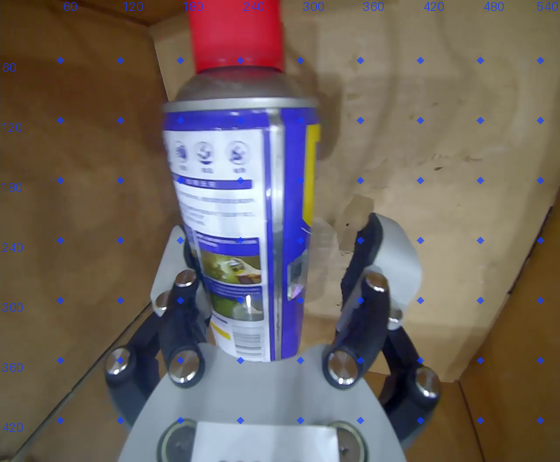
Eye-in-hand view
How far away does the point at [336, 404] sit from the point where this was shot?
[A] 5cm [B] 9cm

[A]

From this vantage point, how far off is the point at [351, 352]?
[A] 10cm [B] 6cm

[B]

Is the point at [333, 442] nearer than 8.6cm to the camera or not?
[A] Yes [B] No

[A]

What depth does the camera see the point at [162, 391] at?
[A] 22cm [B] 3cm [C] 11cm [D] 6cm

[D]

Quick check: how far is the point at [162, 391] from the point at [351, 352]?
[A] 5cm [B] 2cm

[A]

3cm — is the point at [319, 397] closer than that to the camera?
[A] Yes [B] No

[B]

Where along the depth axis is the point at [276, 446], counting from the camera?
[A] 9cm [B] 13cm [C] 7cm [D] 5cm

[D]

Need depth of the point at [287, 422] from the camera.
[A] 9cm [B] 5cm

[B]

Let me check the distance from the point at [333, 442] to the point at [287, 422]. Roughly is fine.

1cm

